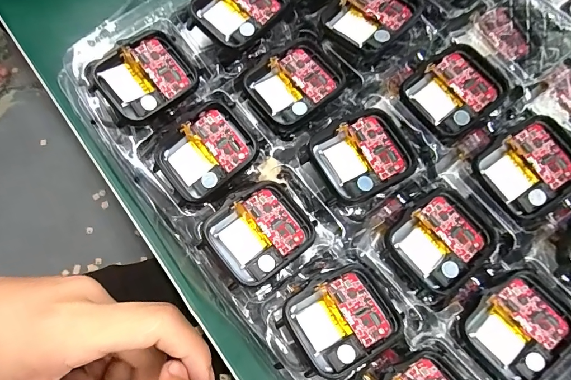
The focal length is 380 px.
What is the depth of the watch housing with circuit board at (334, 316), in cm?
15.8
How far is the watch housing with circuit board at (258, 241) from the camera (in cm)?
16.7
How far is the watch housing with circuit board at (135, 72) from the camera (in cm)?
18.0
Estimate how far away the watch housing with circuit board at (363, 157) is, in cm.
17.2
